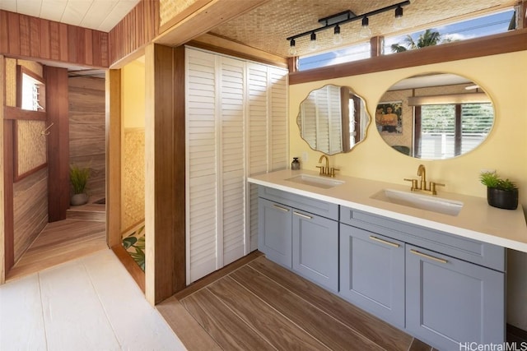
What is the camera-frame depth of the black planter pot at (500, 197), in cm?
152.5
